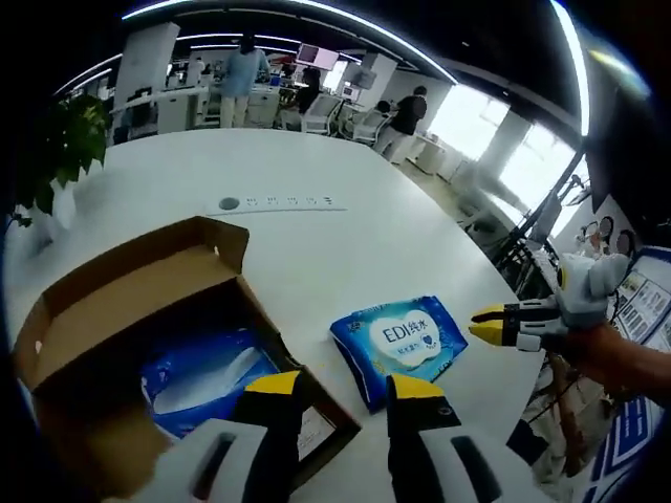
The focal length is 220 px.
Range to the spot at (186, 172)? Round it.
That's 37 centimetres.
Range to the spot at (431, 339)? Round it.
That's 27 centimetres.
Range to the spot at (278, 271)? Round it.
That's 30 centimetres.
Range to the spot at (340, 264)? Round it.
That's 35 centimetres.
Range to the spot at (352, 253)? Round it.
That's 38 centimetres.
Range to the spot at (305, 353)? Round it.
That's 24 centimetres.
